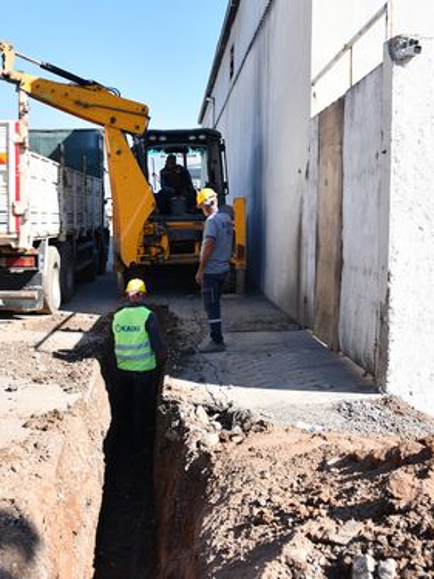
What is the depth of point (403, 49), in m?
5.934
